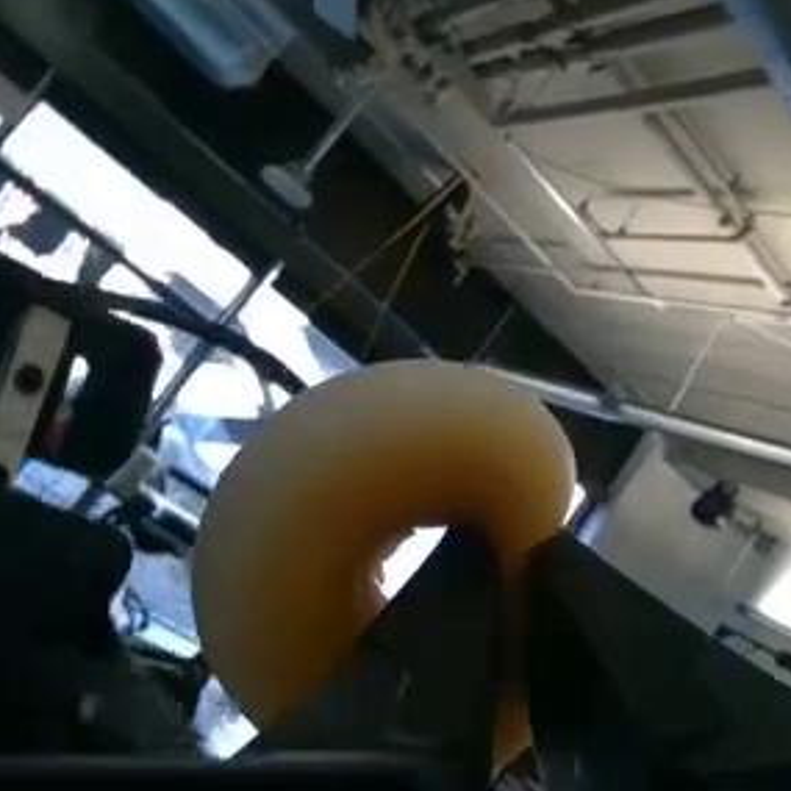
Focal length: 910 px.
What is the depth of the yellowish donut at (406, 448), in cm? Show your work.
Actual size ≈ 4.9 cm
Edge pixels: (195, 609), (548, 411)
Apparent size = sqrt((548 - 195)^2 + (609 - 411)^2) = 405 px
Depth = focal length * actual size / apparent size = 910 * 4.9 / 405 = 11.0 cm
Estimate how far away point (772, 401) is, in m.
4.493
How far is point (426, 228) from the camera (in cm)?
528.1
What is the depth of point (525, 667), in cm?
9.8
